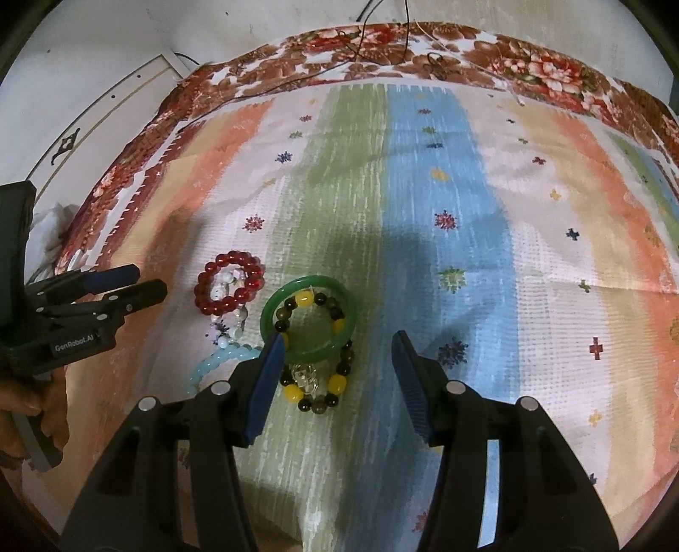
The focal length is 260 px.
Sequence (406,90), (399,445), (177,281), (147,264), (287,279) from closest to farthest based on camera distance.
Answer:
(399,445), (287,279), (177,281), (147,264), (406,90)

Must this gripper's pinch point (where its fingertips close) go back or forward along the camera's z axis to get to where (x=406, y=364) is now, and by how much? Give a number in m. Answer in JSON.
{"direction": "back", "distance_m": 0.033}

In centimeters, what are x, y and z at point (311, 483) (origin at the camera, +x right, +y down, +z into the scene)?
(-2.0, 14.3, 13.6)

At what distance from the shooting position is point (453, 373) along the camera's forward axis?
155 mm

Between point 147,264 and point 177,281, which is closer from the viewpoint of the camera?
point 177,281

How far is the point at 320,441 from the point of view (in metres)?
0.151

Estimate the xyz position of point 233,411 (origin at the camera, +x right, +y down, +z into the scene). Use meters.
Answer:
(-0.033, 0.042, 0.068)

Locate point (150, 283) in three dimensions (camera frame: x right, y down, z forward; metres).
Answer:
(-0.138, 0.007, 0.152)

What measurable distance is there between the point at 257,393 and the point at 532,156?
1.250 ft

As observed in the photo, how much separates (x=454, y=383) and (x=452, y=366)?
9.3 centimetres

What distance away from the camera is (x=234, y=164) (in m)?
0.332

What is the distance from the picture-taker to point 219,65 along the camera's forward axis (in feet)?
2.133

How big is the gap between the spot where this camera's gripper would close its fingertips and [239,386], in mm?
62

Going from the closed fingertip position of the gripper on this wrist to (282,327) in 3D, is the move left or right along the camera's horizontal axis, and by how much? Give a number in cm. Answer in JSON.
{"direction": "left", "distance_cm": 4.5}

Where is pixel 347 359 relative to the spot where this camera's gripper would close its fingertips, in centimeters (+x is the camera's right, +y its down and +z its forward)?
(0.4, 2.3, 4.8)

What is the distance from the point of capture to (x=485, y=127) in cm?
28.8

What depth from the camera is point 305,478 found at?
0.453 feet

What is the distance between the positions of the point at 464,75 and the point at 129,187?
77.9 cm

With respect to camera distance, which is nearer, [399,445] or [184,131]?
[399,445]

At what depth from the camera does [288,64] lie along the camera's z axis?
21.01 inches

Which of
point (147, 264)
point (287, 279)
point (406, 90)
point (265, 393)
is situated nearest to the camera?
point (265, 393)

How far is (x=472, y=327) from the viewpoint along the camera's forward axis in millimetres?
167

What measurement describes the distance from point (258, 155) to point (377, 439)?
1.188 ft

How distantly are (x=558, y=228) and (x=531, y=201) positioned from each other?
4.1cm

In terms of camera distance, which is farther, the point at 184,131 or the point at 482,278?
the point at 184,131

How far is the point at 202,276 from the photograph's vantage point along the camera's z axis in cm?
23.6

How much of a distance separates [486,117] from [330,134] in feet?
0.805
